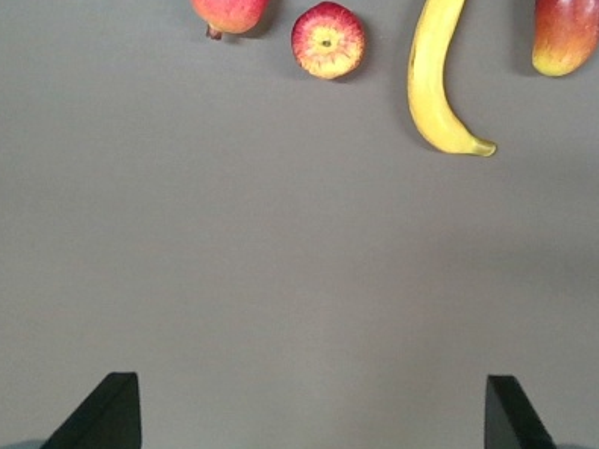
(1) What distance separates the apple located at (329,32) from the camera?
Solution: 55.9 centimeters
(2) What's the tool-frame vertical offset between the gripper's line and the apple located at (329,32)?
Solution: Up 17.1 centimeters
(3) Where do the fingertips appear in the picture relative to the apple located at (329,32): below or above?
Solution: Below
